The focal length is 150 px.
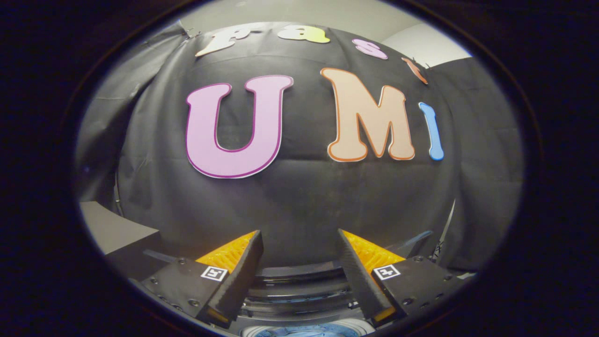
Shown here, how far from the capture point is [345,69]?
15.07 inches

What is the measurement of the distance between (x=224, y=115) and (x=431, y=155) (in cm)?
71.7

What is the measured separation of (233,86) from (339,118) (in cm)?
31.8

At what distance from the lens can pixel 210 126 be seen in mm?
329

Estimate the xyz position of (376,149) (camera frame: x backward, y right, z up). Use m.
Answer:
(-0.385, 0.206, 0.080)

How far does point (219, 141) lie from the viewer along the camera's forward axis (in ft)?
1.096

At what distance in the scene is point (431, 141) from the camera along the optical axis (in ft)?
1.438

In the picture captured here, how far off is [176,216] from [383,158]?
62.8 centimetres

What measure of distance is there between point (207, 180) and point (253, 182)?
12.4cm

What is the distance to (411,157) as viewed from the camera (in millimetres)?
412

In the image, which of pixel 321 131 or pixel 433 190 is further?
pixel 433 190

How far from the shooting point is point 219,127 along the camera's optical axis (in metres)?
0.334

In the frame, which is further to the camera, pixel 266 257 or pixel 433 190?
pixel 433 190

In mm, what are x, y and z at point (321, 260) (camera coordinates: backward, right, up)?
(-366, 52, -276)

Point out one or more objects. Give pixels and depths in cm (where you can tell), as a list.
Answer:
- washing machine (297,288)
- black cloth wall (299,201): 35.8 cm

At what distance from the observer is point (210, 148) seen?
0.330m

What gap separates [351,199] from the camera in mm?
376
